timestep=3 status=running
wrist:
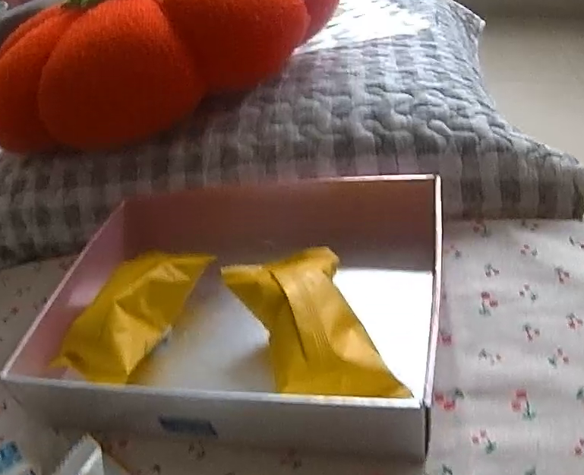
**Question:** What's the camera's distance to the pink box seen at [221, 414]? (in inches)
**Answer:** 10.7

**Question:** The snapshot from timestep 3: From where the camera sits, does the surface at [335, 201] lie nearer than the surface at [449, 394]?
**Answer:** No.

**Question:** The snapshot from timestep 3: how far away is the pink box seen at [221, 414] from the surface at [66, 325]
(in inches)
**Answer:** 6.4

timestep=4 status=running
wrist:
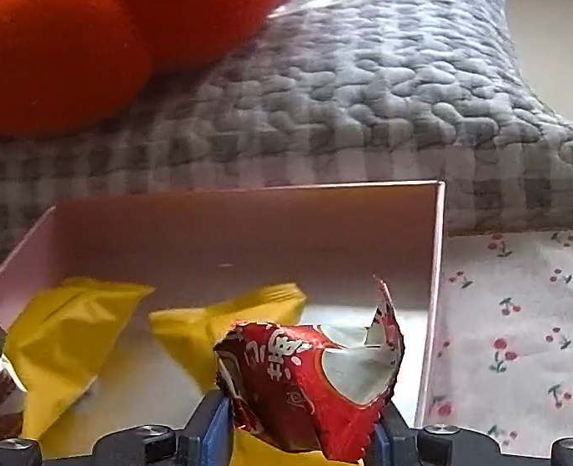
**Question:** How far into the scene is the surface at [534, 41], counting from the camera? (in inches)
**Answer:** 53.4

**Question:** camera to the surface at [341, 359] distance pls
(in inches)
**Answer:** 5.0

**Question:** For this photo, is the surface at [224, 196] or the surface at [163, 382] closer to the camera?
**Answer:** surface at [163, 382]

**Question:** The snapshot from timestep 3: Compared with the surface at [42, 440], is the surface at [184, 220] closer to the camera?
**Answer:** No.

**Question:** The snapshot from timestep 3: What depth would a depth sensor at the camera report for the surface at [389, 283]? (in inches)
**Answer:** 14.8

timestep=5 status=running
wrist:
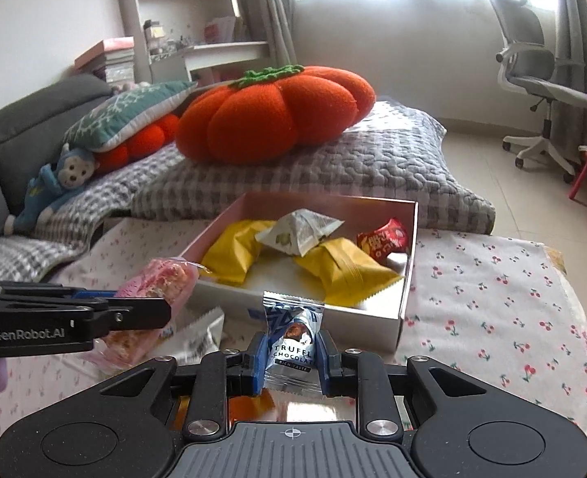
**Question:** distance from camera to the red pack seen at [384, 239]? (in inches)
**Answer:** 12.9

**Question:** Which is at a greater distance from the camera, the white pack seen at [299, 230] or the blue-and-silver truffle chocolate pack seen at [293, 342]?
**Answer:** white pack

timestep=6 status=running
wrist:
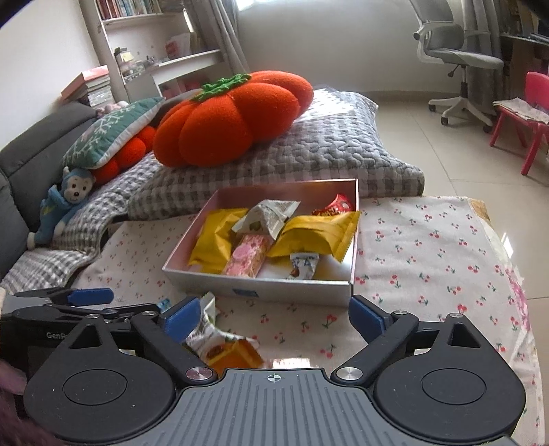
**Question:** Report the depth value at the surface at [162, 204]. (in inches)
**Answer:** 20.5

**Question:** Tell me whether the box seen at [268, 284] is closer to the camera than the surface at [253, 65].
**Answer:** Yes.

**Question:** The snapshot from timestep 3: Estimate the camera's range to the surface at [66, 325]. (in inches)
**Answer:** 14.7

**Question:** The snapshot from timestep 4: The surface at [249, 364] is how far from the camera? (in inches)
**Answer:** 5.4

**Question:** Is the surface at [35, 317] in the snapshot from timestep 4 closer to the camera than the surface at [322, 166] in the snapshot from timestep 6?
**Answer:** Yes.

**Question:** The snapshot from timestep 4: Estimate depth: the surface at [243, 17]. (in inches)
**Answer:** 15.6

